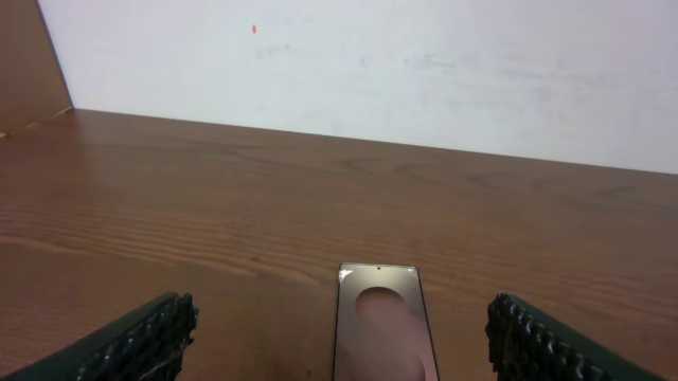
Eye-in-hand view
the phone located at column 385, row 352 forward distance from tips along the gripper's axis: 0.11 meters
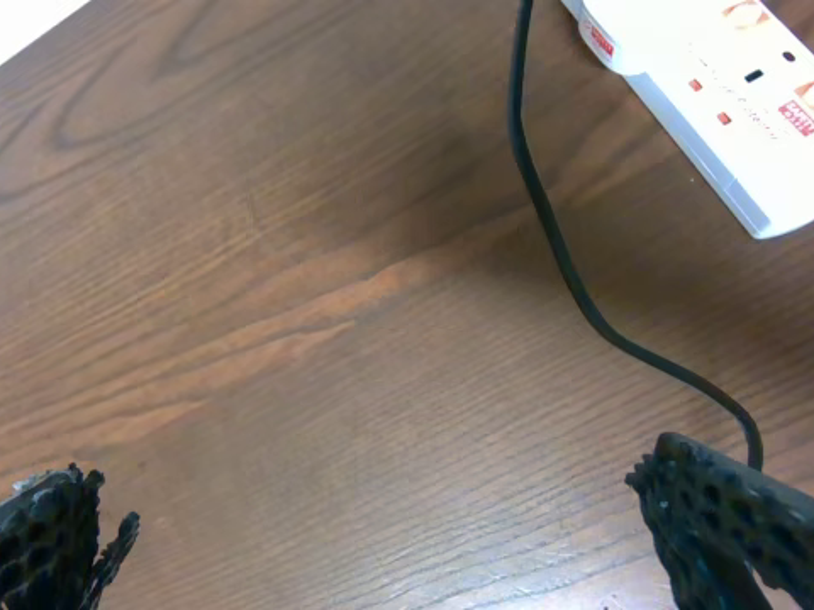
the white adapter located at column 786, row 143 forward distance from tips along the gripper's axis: 0.19 meters
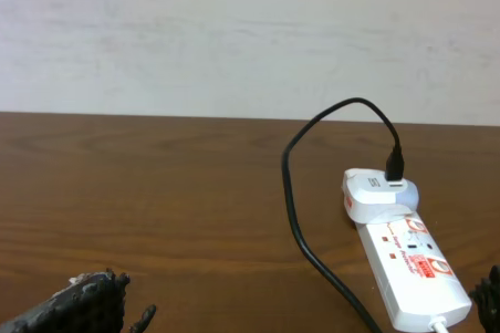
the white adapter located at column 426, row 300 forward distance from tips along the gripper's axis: 0.14 meters
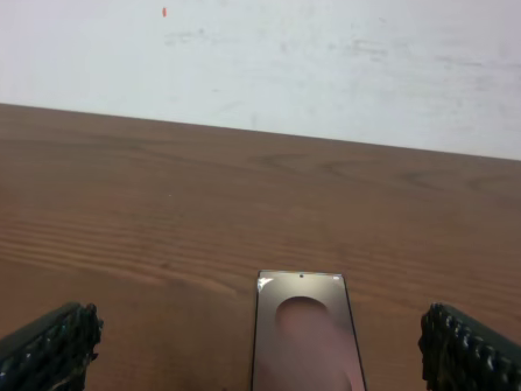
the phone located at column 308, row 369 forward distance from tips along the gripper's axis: 0.11 meters
